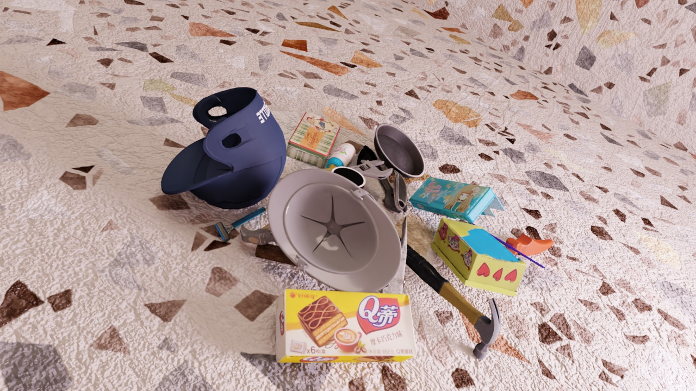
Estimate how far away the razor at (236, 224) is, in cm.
104.3
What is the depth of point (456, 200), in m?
1.173
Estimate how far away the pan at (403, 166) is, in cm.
134.2
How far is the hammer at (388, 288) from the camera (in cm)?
100.5
